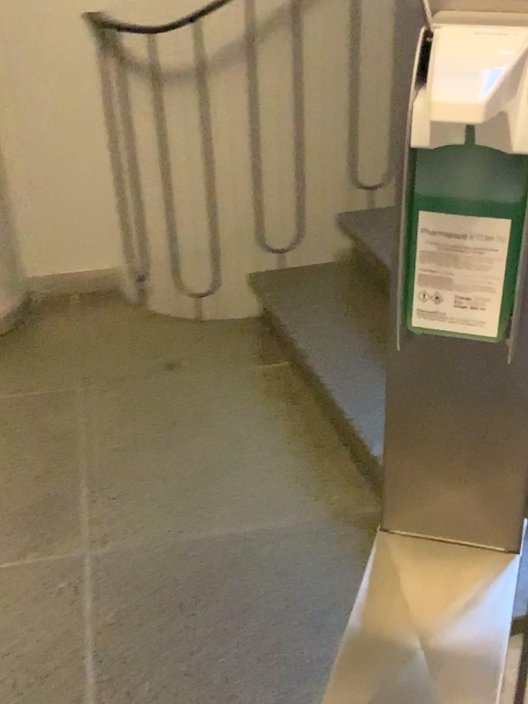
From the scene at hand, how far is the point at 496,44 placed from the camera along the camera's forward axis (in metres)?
0.59

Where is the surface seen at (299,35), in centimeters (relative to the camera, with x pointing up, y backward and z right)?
(102, -301, 11)

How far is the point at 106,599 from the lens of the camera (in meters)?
1.97

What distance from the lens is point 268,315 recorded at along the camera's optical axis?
2854 millimetres

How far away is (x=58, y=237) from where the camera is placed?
318cm

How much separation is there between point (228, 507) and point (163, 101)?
146 centimetres

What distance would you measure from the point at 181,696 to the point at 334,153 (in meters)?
2.02

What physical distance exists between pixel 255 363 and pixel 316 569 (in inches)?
35.6

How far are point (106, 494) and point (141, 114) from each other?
4.45 feet

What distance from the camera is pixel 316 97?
10.2 feet

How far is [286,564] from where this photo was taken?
6.72 feet

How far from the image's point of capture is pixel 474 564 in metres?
0.84

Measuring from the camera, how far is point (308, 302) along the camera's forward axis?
2828mm

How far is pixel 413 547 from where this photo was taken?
0.84m

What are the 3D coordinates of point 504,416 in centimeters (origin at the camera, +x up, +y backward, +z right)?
(-5, -78, 20)

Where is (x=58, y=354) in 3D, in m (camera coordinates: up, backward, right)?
(-0.01, -2.91, -0.64)
